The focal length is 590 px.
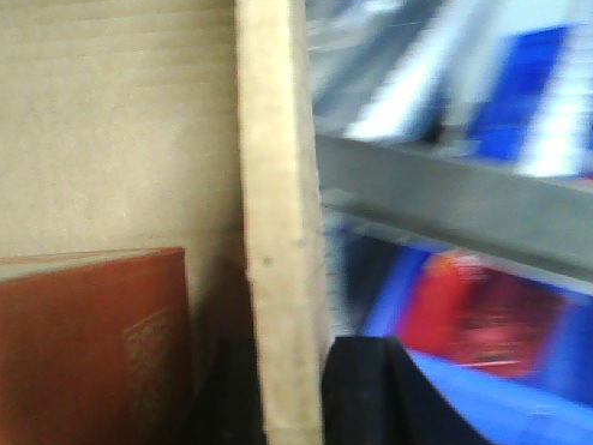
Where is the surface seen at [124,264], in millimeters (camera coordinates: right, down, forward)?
(-35, 9, 121)

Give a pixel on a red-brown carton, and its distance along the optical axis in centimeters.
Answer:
(79,382), 10.7 centimeters

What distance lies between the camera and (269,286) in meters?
0.07

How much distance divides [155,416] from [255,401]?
5.8 cm

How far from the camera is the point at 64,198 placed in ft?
0.83

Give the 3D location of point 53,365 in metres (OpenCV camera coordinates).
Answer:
(-0.040, 0.023, 0.099)

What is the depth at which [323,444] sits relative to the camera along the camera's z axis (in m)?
0.07

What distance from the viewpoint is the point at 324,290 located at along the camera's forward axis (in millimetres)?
91

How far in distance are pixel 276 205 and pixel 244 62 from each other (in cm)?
1.8

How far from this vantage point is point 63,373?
102 mm

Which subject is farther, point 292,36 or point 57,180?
point 57,180

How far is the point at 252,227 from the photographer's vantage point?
0.07 meters

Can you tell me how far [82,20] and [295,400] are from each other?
23.2 centimetres

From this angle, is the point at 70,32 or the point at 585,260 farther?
the point at 585,260

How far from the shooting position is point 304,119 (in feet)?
0.27

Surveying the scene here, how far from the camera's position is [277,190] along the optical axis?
73 millimetres

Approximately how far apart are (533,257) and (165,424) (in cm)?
37.6

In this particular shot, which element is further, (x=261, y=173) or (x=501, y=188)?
(x=501, y=188)
